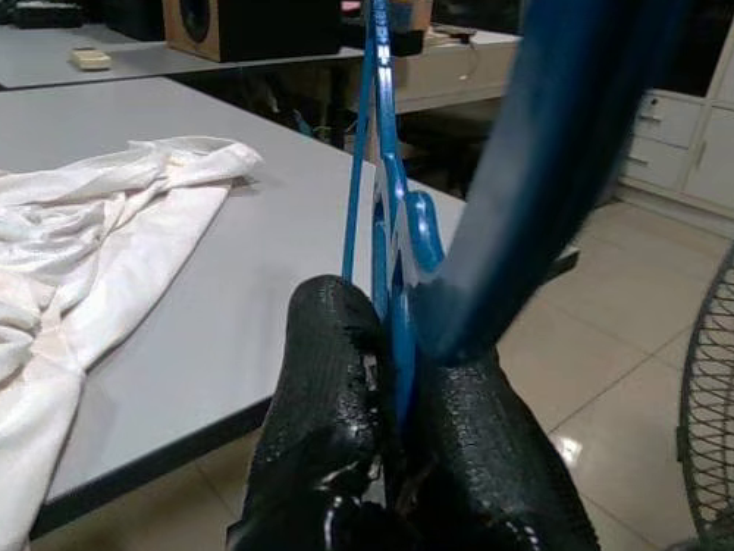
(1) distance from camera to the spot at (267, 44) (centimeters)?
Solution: 99.8 centimeters from the camera.
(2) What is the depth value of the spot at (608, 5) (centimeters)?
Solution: That's 4.8 centimeters.
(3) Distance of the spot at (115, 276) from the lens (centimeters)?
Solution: 34.1 centimeters from the camera.
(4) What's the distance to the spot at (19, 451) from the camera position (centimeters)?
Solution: I'd estimate 22.2 centimeters.
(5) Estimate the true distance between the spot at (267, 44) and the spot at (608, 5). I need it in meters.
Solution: About 1.037 meters, straight-line.
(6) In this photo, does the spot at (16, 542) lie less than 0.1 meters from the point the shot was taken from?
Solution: no
